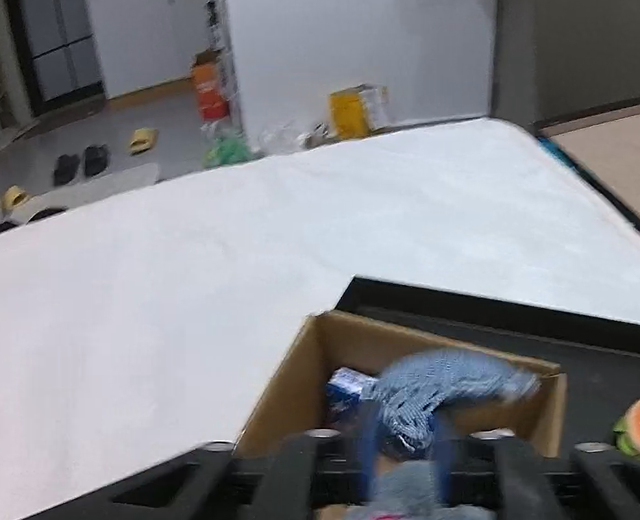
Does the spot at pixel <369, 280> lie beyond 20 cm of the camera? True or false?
true

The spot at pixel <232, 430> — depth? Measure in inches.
13.7 in

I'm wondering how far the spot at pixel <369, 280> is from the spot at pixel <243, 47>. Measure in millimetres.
1268 mm

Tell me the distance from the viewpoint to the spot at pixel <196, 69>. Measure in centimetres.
202.3 cm

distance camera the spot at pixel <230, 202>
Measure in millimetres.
624 mm

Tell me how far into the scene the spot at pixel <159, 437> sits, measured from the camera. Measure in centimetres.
35.1 cm

